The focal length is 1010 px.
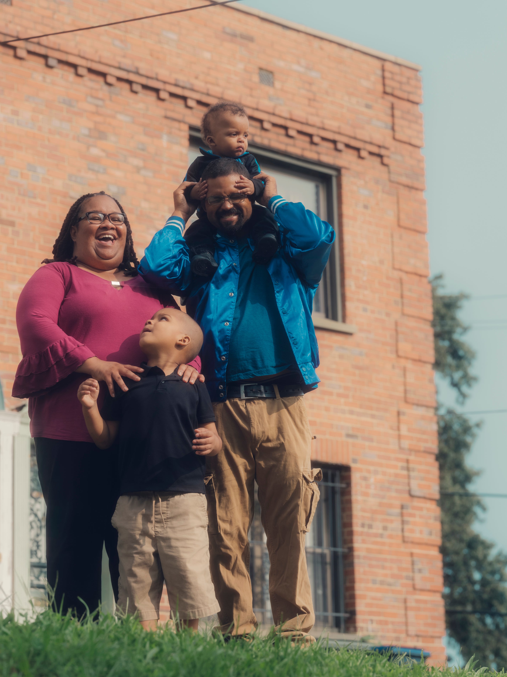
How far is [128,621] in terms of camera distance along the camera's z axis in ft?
11.9

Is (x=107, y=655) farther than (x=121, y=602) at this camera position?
No

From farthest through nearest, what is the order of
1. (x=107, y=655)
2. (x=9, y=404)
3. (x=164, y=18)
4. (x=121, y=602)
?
(x=164, y=18) → (x=9, y=404) → (x=121, y=602) → (x=107, y=655)

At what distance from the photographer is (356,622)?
10.2m

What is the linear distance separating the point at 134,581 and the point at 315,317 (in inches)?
277

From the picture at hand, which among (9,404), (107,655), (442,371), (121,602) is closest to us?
(107,655)

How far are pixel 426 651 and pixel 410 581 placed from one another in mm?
1835

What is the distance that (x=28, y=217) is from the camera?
30.3 ft

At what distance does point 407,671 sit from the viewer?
13.6 feet

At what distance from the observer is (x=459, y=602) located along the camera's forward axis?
23.2 m

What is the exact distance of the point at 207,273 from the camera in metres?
4.36

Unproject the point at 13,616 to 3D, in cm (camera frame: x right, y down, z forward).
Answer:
(-85, 98, 357)

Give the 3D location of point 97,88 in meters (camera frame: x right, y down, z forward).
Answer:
(-1.55, -2.48, 9.98)

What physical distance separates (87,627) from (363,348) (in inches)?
312

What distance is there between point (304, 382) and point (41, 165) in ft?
19.3

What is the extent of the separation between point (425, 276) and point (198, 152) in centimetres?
310

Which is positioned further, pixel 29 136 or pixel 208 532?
pixel 29 136

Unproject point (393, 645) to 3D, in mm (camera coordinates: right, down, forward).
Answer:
(1378, 3016, 9999)

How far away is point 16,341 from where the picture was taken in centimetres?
900

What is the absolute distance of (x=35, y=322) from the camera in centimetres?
401

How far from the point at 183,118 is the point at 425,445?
177 inches

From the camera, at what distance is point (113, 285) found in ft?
14.1

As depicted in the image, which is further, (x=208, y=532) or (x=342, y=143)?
(x=342, y=143)
